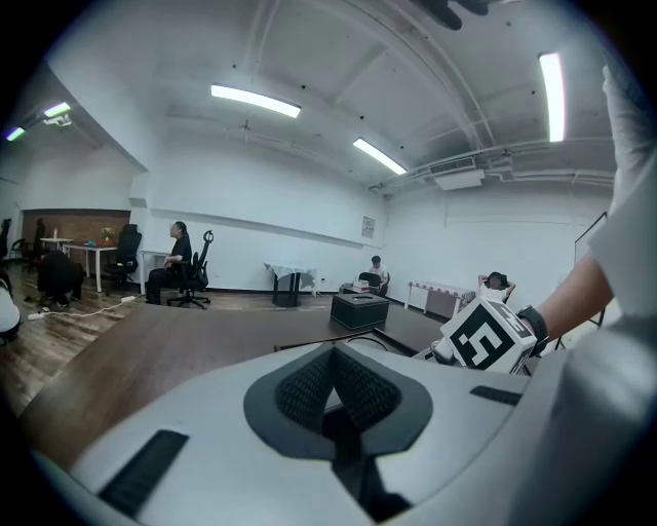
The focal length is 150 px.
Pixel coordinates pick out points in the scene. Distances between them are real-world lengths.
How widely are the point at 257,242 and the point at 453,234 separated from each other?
14.498 ft

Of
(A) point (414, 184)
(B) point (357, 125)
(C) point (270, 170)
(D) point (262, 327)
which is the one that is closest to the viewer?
(D) point (262, 327)

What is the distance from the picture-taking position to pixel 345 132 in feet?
8.233

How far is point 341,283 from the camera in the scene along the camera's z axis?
168.61 inches

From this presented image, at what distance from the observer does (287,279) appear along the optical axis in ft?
11.369

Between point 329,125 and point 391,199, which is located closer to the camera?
point 329,125

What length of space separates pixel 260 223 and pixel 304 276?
1.478 meters

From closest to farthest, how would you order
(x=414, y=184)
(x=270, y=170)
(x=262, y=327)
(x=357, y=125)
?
(x=262, y=327)
(x=357, y=125)
(x=270, y=170)
(x=414, y=184)

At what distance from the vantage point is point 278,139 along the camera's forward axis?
2.595 metres

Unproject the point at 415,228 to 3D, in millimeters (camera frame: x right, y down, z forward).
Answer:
(2301, -974, 3876)

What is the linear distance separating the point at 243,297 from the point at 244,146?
317.4 centimetres

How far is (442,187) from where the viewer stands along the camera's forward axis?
2888 mm

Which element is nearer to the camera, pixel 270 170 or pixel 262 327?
pixel 262 327

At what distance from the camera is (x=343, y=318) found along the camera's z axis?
58.3 cm

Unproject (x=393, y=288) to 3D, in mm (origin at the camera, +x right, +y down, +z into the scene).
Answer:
(1840, 702, 4333)

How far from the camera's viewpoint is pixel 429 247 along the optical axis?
3518mm

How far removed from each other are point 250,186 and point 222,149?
1044mm

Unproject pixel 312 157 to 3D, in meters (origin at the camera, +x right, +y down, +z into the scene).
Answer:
(-0.419, -2.456, 3.153)

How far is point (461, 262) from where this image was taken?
286.2 centimetres

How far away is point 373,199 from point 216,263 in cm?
441.7

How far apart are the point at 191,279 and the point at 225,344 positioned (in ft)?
7.175

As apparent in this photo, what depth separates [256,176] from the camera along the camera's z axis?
282.3 centimetres

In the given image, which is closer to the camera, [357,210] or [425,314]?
[425,314]
